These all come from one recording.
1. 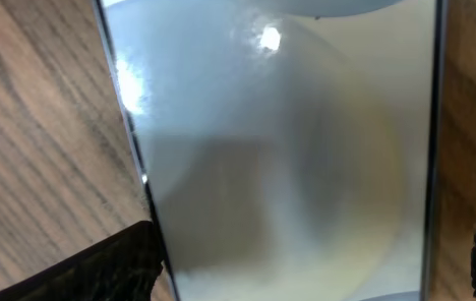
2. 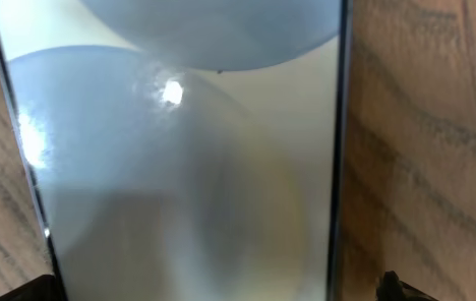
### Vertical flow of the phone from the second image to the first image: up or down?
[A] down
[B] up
B

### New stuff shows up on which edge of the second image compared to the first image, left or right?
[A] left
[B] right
B

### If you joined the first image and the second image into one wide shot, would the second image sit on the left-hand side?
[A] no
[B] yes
A

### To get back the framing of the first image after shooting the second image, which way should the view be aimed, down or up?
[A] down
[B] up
A

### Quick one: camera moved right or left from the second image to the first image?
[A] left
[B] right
A

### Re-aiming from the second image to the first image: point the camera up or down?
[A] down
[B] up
A

